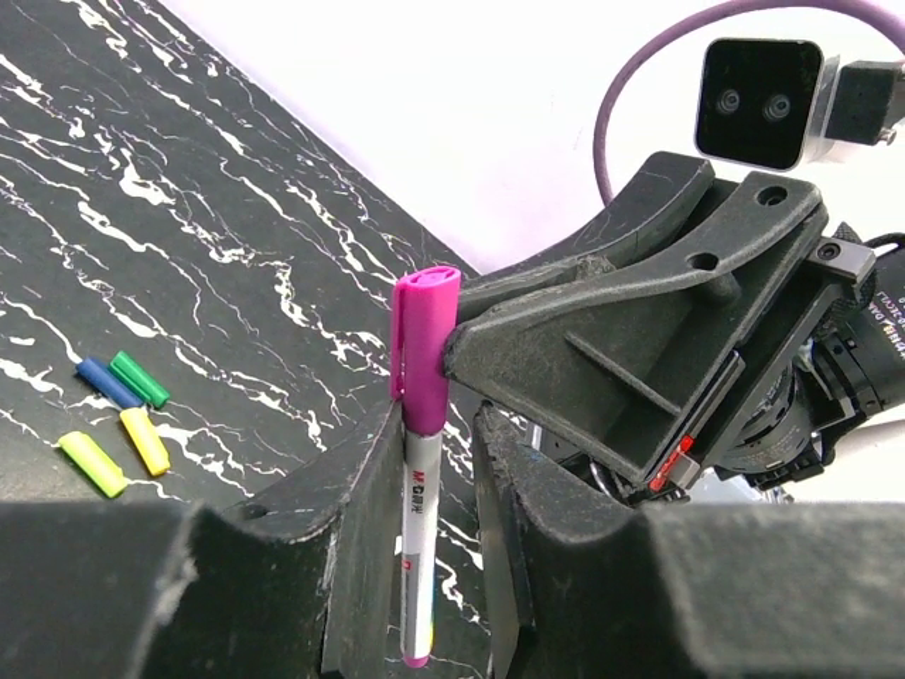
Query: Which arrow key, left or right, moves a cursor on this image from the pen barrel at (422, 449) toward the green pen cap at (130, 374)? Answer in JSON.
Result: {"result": "left"}
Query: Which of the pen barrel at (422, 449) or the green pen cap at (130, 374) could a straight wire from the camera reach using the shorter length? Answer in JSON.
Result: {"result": "the pen barrel"}
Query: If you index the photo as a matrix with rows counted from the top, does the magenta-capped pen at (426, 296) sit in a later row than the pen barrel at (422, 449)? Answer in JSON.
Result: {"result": "no"}
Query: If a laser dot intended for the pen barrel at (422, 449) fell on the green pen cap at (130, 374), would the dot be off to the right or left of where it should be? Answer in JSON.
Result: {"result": "left"}
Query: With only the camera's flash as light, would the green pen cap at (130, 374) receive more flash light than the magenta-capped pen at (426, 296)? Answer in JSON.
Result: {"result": "no"}
